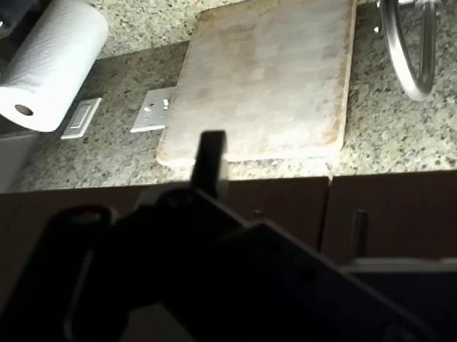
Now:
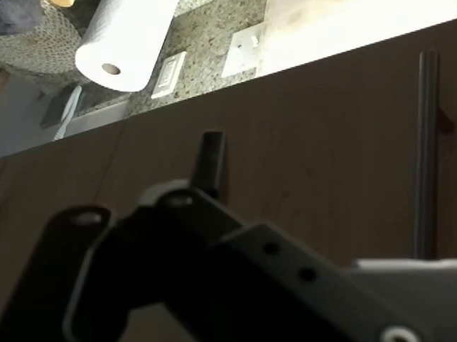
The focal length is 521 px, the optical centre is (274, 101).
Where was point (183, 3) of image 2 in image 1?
[106, 50]
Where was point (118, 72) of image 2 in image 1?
[30, 113]
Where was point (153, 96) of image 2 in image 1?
[63, 136]
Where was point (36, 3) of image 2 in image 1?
out of view
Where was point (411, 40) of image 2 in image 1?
[257, 188]
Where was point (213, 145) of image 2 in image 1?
on the gripper
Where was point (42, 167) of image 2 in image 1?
out of view
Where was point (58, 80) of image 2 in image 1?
out of view
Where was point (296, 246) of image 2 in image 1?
on the gripper
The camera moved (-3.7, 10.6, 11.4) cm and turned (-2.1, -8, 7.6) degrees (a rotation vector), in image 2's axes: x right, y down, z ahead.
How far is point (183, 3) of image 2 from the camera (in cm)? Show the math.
Match in image 1: (106, 50)
Lens distortion: small
Corrected for the turn = (106, 50) rotated by (2.1, 8, -7.6) degrees = (176, 50)
Shift in y = 50 - 3 = 47 px
Pixels from centre = 50 - 101 = -51 px
Depth = (focal length * move down - pixels from centre * move ahead) / shift = (521 * 10.6 - (-51) * 11.4) / 47 = (5522.6 - (-581.4)) / 47 = 6104 / 47 = 129.9 cm
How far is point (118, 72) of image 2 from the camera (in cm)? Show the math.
Match in image 1: (30, 113)
Lens distortion: small
Corrected for the turn = (30, 113) rotated by (2.1, 8, -7.6) degrees = (116, 120)
Shift in y = 120 - 72 = 48 px
Pixels from centre = 120 - 101 = 19 px
Depth = (focal length * move down - pixels from centre * move ahead) / shift = (521 * 10.6 - 19 * 11.4) / 48 = (5522.6 - 216.6) / 48 = 5306 / 48 = 110.5 cm
